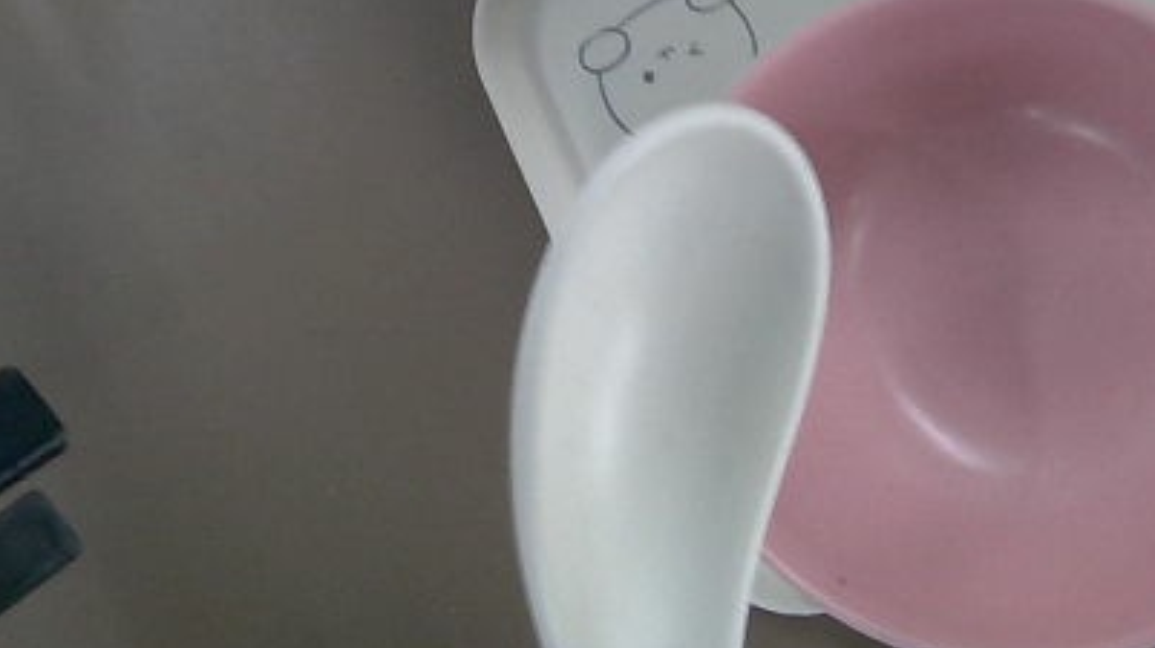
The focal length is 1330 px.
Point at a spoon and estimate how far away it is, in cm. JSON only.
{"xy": [672, 329], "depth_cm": 16.3}
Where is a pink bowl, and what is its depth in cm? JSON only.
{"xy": [1087, 390], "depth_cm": 29.6}
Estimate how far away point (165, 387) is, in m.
0.534
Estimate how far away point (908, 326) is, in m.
0.315
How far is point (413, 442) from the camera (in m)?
0.471
